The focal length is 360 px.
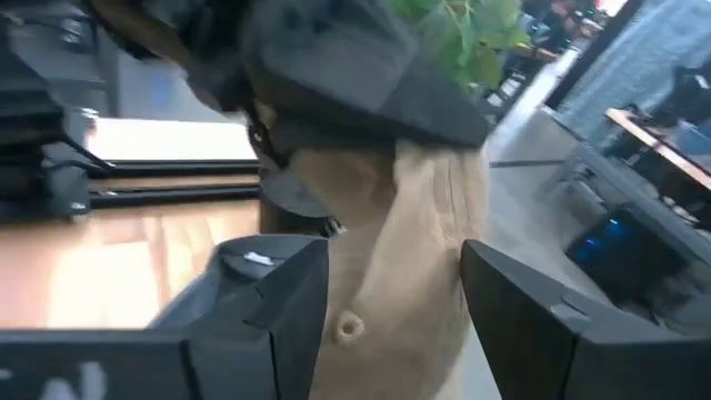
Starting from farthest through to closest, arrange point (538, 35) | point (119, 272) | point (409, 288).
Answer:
point (538, 35)
point (119, 272)
point (409, 288)

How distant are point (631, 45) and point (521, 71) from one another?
1264 millimetres

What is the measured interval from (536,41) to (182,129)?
306.4 cm

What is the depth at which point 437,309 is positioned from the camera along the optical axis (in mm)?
107

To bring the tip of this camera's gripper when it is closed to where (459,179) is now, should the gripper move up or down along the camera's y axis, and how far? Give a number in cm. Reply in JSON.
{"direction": "up", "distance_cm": 2.4}

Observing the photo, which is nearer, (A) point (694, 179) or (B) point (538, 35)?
(A) point (694, 179)

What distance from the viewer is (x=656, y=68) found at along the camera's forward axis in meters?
3.222

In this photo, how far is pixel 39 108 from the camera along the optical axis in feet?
1.189

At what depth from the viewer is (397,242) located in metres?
0.106

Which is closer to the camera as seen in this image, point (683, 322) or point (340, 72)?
point (340, 72)

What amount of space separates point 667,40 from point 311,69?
432.7 centimetres

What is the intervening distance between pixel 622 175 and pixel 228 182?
97.21 inches

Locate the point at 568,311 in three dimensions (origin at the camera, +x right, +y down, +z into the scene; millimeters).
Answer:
(38, 20, 63)

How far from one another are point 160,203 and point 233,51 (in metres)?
0.449

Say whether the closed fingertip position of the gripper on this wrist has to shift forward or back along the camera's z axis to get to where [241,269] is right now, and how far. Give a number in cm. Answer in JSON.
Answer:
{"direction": "forward", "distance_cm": 32.3}

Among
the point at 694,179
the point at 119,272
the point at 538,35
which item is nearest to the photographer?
the point at 119,272

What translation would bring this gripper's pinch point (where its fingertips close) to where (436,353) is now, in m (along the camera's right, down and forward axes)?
(0.015, 0.030, 0.001)

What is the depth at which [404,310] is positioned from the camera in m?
0.105

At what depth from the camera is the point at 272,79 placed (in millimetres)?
113

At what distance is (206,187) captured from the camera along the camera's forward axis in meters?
0.549

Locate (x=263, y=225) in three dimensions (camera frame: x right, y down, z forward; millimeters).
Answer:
(-128, 39, 513)

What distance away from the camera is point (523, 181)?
116.08 inches

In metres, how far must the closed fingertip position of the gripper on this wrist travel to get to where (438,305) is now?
0.020

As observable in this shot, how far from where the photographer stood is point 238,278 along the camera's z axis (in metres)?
0.430

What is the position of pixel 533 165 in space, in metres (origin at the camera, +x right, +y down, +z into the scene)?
(1.644, -0.295, 3.280)

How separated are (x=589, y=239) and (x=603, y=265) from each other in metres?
0.175

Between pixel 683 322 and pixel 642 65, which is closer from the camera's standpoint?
pixel 683 322
